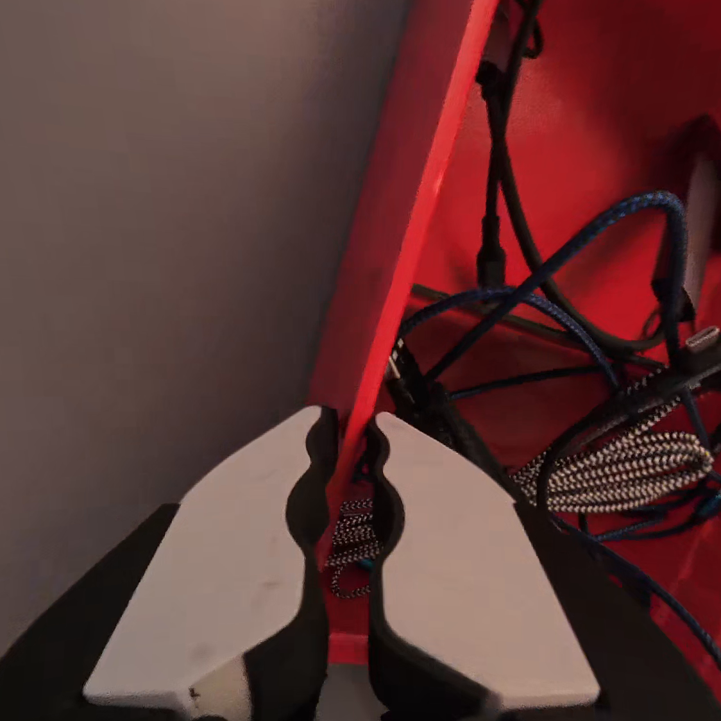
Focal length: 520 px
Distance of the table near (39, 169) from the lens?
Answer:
0.185 m.
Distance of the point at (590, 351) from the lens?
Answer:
0.193 m.
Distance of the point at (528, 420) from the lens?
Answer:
0.243 m.
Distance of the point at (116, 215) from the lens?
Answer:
0.193 m.
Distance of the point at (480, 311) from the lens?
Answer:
0.222 m.
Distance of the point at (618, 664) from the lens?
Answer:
0.061 m.
